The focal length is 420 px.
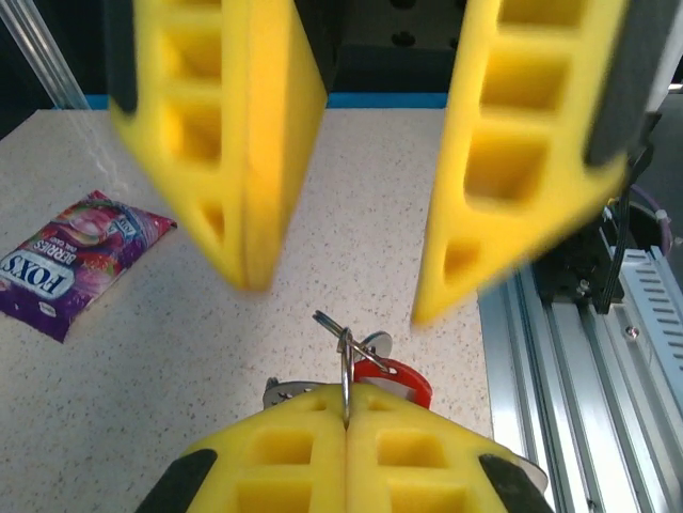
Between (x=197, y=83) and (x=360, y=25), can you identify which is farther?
(x=360, y=25)

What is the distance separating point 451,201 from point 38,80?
0.88 metres

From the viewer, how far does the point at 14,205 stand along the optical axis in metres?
0.53

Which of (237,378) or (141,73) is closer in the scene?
(141,73)

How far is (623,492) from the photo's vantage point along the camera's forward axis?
26.9 cm

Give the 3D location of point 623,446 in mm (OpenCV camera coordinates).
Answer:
(198, 133, 288)

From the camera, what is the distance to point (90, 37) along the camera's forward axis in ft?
2.23

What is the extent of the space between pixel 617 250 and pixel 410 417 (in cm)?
35.8

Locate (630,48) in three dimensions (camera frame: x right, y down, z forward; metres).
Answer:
(0.037, -0.027, 0.053)

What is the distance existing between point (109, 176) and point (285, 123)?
567 millimetres

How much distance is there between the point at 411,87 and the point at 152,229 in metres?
0.45

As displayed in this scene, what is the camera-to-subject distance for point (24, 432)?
32.5 centimetres

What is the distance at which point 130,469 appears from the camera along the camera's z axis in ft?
0.98

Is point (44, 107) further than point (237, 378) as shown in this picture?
Yes

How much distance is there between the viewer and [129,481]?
0.29 metres

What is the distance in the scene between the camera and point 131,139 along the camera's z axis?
0.07 metres

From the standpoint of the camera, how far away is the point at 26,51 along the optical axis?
67.0 centimetres
